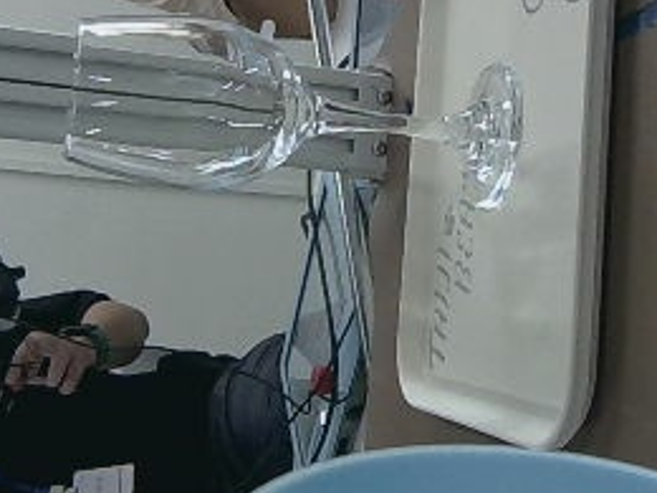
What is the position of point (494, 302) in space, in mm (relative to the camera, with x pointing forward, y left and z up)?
(546, -77, -26)

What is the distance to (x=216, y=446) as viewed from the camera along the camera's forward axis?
5.255ft

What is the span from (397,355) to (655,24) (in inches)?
10.90

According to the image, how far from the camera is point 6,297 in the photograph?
1.372 m

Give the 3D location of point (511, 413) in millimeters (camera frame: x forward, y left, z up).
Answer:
(505, -78, -71)

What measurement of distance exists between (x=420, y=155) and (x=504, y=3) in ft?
0.386

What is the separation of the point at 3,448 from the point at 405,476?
1.421 metres

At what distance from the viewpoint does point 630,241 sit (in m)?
0.422

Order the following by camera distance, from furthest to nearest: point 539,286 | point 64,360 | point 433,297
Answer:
point 64,360 > point 433,297 > point 539,286

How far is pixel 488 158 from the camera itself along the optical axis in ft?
1.807

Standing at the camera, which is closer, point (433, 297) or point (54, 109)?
point (433, 297)

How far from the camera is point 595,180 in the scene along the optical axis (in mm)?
435

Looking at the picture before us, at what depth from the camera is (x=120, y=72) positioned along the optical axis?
1.648ft

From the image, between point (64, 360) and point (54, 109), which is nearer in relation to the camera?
point (54, 109)

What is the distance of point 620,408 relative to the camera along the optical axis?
1.386 ft

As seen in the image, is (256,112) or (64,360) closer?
(256,112)

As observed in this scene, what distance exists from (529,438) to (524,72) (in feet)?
0.549

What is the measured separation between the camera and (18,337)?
142.8 cm

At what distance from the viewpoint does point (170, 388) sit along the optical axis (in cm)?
169.7

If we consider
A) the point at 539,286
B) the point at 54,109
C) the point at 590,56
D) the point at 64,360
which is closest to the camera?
the point at 590,56

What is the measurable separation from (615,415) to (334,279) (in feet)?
2.480

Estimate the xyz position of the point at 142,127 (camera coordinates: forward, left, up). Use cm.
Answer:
(51.3, 8.0, 5.2)

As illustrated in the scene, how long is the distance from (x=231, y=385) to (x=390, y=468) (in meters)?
1.448
